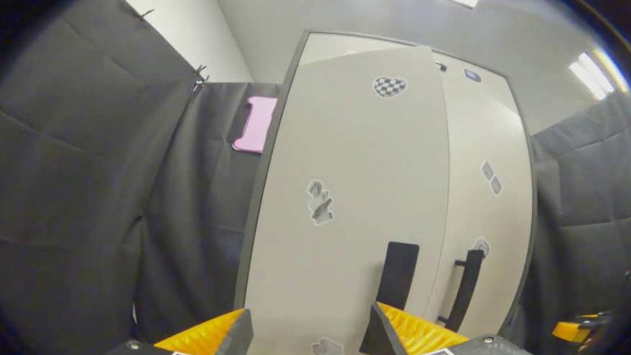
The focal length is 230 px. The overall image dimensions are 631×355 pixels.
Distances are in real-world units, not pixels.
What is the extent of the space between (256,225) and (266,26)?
92.92 inches

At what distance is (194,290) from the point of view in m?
0.752

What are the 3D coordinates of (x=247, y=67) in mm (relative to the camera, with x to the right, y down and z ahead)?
(-799, -1520, 2381)

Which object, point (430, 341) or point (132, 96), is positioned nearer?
point (430, 341)

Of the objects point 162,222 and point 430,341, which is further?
point 162,222

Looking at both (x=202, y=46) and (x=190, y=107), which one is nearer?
(x=190, y=107)

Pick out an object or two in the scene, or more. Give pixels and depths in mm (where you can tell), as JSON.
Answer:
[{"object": "flat black handle", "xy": [397, 275]}, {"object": "black bar handle", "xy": [463, 290], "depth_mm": 170}, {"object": "tall pale cabinet", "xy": [354, 222]}]

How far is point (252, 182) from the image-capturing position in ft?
3.001

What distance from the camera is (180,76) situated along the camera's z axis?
94.6cm

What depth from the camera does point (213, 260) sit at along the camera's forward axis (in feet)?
2.624

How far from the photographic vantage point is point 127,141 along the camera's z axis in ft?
2.267

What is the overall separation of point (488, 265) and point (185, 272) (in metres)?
1.003

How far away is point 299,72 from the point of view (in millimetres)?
410

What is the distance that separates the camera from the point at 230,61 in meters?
1.976

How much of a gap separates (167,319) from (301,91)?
1145 mm

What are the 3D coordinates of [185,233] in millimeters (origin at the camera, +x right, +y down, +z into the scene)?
(-542, 256, 819)

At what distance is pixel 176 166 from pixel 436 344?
3.605 ft

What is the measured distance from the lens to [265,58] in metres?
2.274
